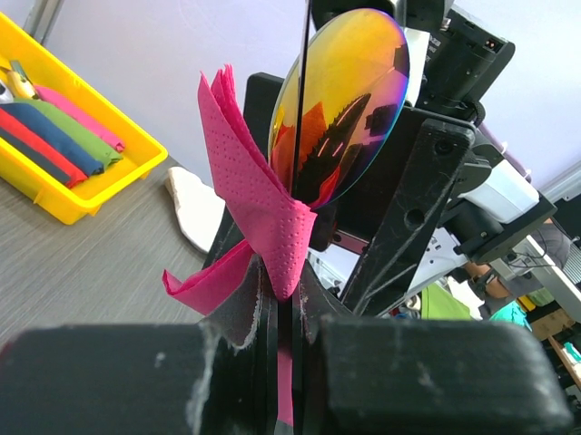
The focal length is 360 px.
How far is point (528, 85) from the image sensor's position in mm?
669

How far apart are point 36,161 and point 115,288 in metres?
0.210

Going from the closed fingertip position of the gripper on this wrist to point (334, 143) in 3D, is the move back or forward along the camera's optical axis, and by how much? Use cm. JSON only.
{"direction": "back", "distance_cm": 2.8}

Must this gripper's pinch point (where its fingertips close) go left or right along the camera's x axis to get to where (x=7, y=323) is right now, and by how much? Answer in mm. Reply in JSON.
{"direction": "left", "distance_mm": 298}

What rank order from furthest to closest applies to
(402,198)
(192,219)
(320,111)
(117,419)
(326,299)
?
(192,219) > (402,198) > (320,111) > (326,299) > (117,419)

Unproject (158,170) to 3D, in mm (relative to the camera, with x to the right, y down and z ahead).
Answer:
(-269, -99, 720)

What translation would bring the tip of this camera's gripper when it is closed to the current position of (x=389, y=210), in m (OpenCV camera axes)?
(0.048, -0.022, 0.013)

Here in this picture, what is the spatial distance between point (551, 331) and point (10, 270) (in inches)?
161.72

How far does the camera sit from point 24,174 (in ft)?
1.499

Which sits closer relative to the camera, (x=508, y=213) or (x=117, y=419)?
(x=117, y=419)

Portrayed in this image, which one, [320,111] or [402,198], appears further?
[402,198]

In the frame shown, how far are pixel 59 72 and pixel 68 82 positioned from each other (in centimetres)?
2.1

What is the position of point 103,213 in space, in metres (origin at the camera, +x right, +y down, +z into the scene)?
(-0.294, -0.010, 0.555)

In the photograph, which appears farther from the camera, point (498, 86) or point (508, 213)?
point (498, 86)

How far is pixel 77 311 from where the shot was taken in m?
0.431

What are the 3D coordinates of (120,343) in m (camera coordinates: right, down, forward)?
(-0.016, 0.011, 0.032)

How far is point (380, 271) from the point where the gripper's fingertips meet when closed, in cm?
4.4

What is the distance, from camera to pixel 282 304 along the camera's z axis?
0.109 metres

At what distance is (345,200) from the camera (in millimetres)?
195

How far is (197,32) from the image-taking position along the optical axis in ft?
2.293

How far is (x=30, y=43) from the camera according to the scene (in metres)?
0.602

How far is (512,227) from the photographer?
0.444 m

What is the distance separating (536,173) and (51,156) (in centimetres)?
90.4

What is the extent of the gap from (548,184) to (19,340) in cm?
92.8

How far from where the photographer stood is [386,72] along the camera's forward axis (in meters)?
0.112

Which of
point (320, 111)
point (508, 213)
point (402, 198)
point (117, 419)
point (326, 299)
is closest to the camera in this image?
point (117, 419)

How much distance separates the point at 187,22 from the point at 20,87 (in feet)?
1.038
